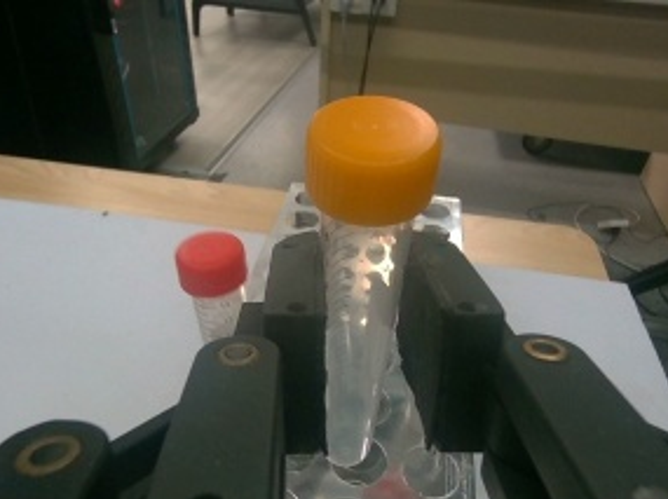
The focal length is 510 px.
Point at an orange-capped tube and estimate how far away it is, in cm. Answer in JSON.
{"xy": [371, 158], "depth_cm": 6.4}
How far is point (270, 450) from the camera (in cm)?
5.5
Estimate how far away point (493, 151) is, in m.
2.115
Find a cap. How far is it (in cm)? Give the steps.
Location: (209, 256)
Edge pixels: (176, 264), (244, 264)
Span in pixels = 244 − 176 = 68 px
Physical span ≈ 2.0 cm
Depth = focal length × physical span ÷ span in pixels = 510 × 2.0 ÷ 68 = 15.0 cm
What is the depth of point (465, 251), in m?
0.418
